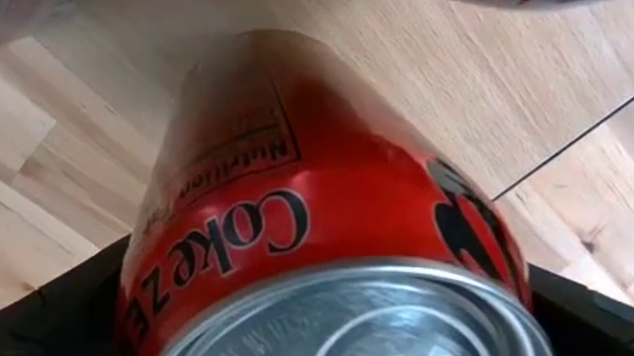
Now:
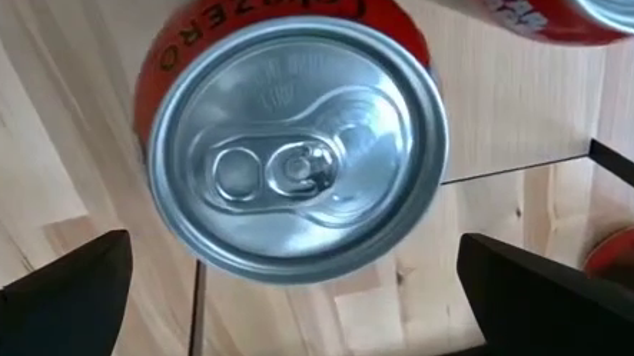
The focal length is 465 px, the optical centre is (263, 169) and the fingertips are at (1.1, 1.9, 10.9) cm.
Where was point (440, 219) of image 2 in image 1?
[600, 162]
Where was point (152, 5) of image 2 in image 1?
[155, 123]
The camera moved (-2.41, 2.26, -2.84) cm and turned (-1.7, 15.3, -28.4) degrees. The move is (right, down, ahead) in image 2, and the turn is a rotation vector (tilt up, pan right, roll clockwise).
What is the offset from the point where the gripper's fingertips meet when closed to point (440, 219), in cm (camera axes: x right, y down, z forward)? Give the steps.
Match in image 1: (600, 162)
Lens distortion: small
Without the rotation = (600, 162) rotated by (1.7, -15.3, 28.4) degrees = (414, 262)
Parallax in y = 262 - 219 = 43 px
Pixels from centre = 262 - 169 = 93 px
Depth = (focal length * move down - pixels from centre * move ahead) / parallax = (465 * 2.26 - 93 * (-2.84)) / 43 = (1050.9 - (-264.12)) / 43 = 1315.02 / 43 = 30.6 cm
Right of the camera = (x - centre x) * depth / focal length = (440 - 263) * 30.6 / 465 = 11.6 cm
Down from the camera = (y - centre y) * depth / focal length = (219 - 169) * 30.6 / 465 = 3.3 cm
From the fingertips = (right, down, depth) - fingertips = (11.6, 3.3, 30.6) - (1.1, 1.9, 10.9) = (10.5, 1.4, 19.7) cm
Is that point where the fingertips would close? no
